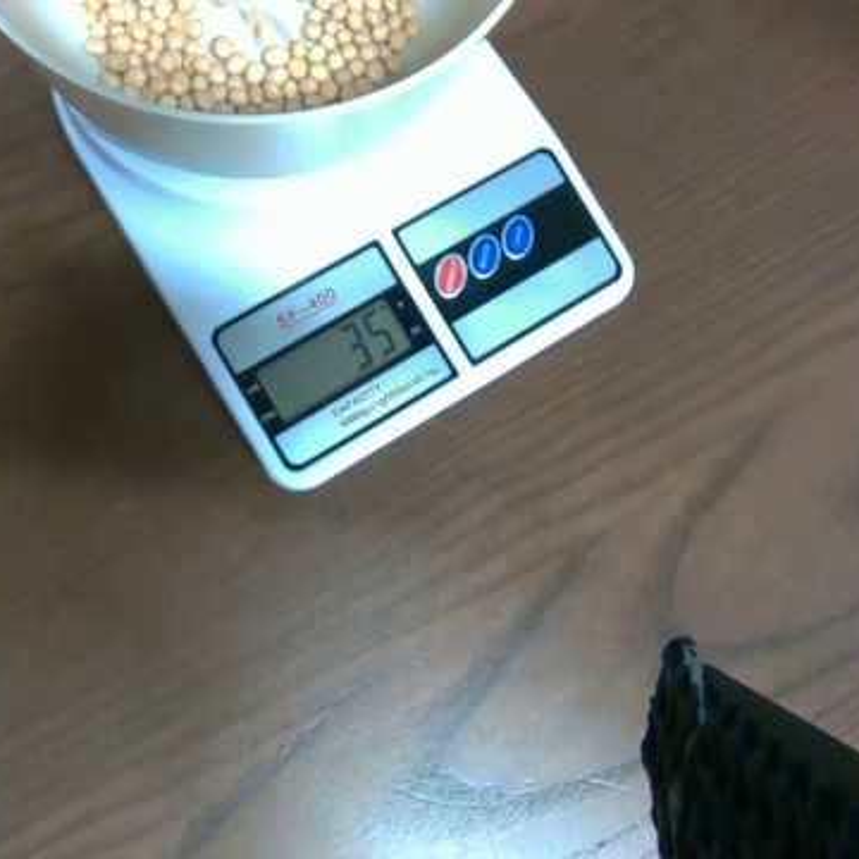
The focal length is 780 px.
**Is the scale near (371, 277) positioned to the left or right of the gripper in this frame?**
Right

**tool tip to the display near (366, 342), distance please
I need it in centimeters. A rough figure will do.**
19 centimeters

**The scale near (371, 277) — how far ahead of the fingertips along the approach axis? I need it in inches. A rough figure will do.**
8 inches

